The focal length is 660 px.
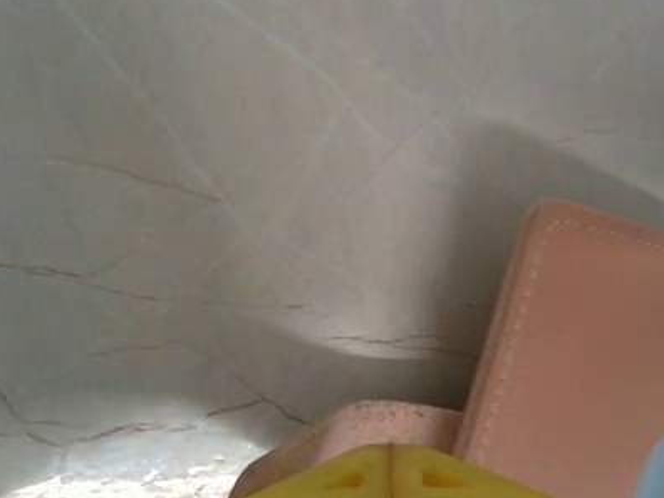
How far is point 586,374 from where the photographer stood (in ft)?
0.407

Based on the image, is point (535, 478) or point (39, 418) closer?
point (39, 418)

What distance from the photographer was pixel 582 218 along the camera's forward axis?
0.391ft

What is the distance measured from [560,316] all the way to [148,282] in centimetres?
7.2

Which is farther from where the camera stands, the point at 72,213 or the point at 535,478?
the point at 535,478

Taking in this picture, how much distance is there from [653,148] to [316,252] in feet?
0.255

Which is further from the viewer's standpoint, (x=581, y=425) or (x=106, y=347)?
(x=581, y=425)

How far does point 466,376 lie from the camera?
5.17 inches

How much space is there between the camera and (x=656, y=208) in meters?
0.139

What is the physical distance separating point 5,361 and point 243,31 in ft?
0.199

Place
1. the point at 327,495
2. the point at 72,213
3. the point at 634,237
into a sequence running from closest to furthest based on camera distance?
the point at 327,495
the point at 72,213
the point at 634,237

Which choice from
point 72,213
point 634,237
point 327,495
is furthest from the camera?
point 634,237

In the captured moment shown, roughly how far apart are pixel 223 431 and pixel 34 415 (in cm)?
3.0

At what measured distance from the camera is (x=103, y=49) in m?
0.096

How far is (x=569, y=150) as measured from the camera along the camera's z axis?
0.419 feet

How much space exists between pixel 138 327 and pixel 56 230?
19 mm

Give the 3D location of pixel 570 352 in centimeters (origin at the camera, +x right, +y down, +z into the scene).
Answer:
(4.5, 2.0, 12.2)

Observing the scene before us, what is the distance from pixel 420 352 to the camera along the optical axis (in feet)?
0.414

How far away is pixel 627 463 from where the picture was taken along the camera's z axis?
13.3 centimetres

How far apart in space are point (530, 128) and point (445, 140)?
1.9 cm

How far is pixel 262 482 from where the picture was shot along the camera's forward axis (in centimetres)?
11.3

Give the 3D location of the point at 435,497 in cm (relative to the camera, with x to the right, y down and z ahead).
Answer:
(1.2, 2.8, 7.3)

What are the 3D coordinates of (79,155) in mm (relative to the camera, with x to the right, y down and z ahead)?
(-36, -14, 98)
